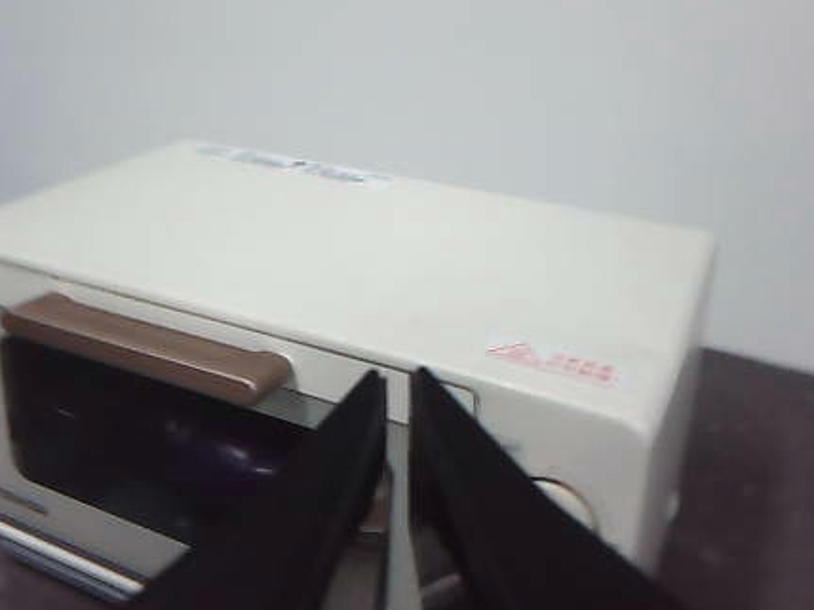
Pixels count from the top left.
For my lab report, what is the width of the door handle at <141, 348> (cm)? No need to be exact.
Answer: 2 centimeters
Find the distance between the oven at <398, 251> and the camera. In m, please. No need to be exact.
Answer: 0.43 meters
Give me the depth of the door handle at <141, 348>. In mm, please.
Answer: 359 millimeters
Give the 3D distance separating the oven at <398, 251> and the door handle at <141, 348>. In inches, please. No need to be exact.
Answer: 5 inches
